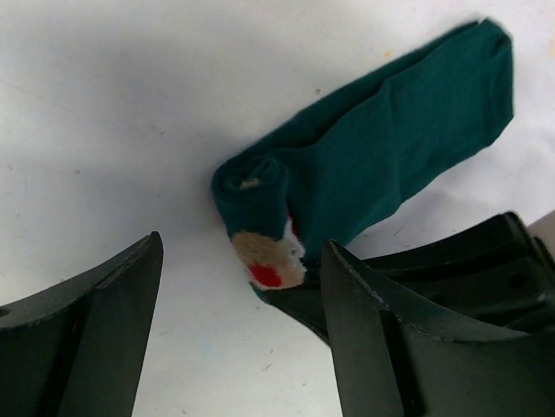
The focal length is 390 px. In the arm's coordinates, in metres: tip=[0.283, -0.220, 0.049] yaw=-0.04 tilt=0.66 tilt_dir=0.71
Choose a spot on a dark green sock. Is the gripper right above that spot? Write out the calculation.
Dark green sock: pixel (391, 142)
Going straight down, the gripper lands at: (201, 204)
Gap right in the image ~ 0.107 m
Gap up in the image ~ 0.017 m
Image right, in the arm's axes = (cos(yaw), sin(yaw)) = (cos(-0.04), sin(-0.04)) = (0.999, -0.040)
Image up, in the arm's axes = (-sin(yaw), cos(yaw)) = (0.040, 0.999)
Move = gap right * image right + gap up * image up = 0.107 * (0.999, -0.040) + 0.017 * (0.040, 0.999) = (0.108, 0.013) m
Goal = tip + move = (0.283, -0.220) + (0.108, 0.013) = (0.391, -0.207) m
Length of the move = sqrt(0.108**2 + 0.013**2) = 0.109 m
Lined up (within 0.02 m)? 0.109 >= 0.02, so no
